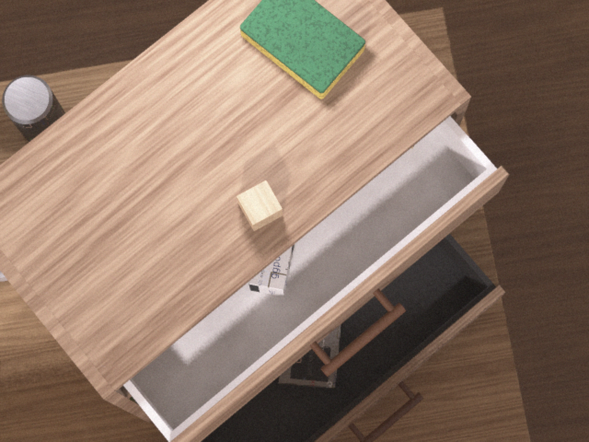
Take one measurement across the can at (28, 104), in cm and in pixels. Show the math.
True span ≈ 6.5 cm
Edges: (10, 119), (50, 88)
Apparent span = sqrt((50 - 10)^2 + (119 - 88)^2) = 51 px
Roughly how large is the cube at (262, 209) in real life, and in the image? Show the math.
True span ≈ 3.7 cm
Edges: (251, 189), (269, 222)
Apparent span = sqrt((269 - 251)^2 + (222 - 189)^2) = 38 px
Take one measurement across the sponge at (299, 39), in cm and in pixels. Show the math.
True span ≈ 7.3 cm
Edges: (279, 65), (325, 8)
Apparent span = sqrt((325 - 279)^2 + (65 - 8)^2) = 73 px
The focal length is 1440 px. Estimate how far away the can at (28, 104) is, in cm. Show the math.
Depth = focal length * true span / apparent span = 1440 * 6.5 / 51 = 183.5 cm
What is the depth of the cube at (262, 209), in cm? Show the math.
Depth = focal length * true span / apparent span = 1440 * 3.7 / 38 = 140.2 cm
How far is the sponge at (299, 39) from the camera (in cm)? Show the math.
Depth = focal length * true span / apparent span = 1440 * 7.3 / 73 = 144.0 cm
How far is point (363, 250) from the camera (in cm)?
151.5
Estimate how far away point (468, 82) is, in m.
2.73
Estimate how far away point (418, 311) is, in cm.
191.3
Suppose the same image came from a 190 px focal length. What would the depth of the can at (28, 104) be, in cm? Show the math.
Depth = focal length * true span / apparent span = 190 * 6.5 / 51 = 24.2 cm
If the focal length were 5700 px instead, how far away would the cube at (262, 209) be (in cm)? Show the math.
Depth = focal length * true span / apparent span = 5700 * 3.7 / 38 = 555.0 cm
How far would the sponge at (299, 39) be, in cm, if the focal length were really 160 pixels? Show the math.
Depth = focal length * true span / apparent span = 160 * 7.3 / 73 = 16.0 cm
